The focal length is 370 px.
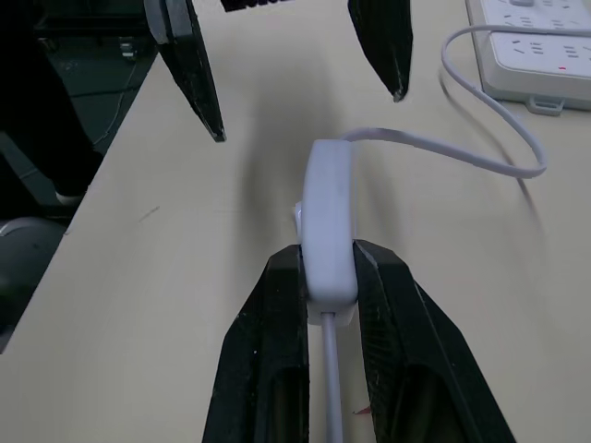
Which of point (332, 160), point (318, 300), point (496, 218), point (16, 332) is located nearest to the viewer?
point (318, 300)

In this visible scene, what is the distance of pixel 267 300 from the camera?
0.232ft

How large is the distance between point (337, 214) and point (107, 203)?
0.170 metres

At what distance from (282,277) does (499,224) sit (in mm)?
185

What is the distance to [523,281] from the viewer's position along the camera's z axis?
0.631 ft

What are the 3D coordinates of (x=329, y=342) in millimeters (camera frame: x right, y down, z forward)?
(9, 29, 87)

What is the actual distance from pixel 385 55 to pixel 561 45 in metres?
0.250

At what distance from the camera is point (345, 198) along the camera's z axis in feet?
0.323

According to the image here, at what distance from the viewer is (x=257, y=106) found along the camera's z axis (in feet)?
0.875

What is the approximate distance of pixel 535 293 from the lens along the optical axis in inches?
7.44

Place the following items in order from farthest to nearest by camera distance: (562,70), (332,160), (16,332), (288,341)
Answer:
(562,70), (16,332), (332,160), (288,341)

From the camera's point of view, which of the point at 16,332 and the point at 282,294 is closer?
the point at 282,294

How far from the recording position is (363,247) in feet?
0.284

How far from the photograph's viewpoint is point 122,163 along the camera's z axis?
23.3 cm

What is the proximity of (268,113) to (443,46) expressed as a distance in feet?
0.564

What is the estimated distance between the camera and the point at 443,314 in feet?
0.221

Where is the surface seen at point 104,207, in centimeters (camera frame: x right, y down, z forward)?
(-11.0, -0.8, 21.3)

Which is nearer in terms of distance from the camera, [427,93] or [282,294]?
[282,294]

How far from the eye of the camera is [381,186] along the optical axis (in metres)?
0.226

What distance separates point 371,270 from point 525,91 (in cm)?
27.0

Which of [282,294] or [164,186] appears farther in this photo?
[164,186]

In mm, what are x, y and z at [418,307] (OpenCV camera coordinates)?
(24, 16, 67)
